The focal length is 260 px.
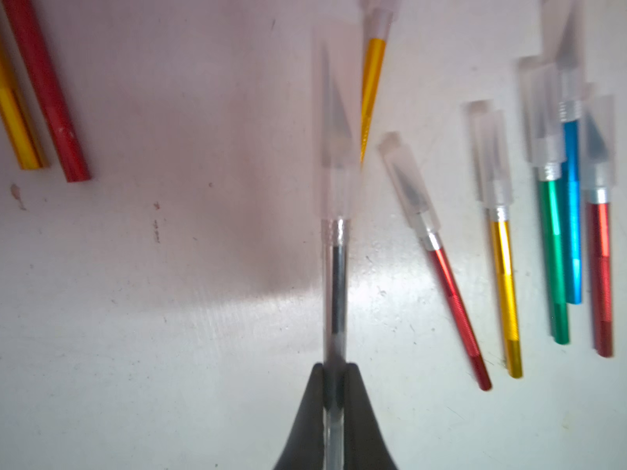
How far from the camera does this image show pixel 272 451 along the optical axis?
159 mm

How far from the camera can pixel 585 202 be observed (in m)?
0.12

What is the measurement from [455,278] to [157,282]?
149mm

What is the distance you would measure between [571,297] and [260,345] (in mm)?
171

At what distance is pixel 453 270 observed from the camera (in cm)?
13.4

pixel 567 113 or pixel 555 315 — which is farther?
pixel 555 315

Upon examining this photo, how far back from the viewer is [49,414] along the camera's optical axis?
14.7 cm

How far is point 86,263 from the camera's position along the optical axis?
0.420ft

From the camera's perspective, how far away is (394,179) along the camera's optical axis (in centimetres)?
12.1

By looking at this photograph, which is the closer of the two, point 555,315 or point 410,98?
point 410,98

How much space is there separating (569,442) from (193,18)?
312 mm

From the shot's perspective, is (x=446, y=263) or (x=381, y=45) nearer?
(x=381, y=45)

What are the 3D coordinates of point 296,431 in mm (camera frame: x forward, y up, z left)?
(66, -46, 4)

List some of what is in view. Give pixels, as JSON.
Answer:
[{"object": "cap", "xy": [334, 123]}]

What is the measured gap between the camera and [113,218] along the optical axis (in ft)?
0.40

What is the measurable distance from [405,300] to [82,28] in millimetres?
177

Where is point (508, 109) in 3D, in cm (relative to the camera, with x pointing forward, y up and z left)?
(11.5, 5.5, -9.1)

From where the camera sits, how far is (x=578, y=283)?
13.1 centimetres
